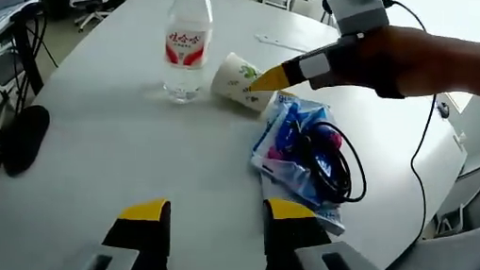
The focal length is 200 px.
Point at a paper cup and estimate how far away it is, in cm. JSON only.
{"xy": [235, 75], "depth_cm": 25.9}
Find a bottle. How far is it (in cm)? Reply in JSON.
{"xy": [190, 19], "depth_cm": 19.7}
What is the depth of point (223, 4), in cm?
75.6
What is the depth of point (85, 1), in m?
1.656
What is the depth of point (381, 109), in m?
0.424
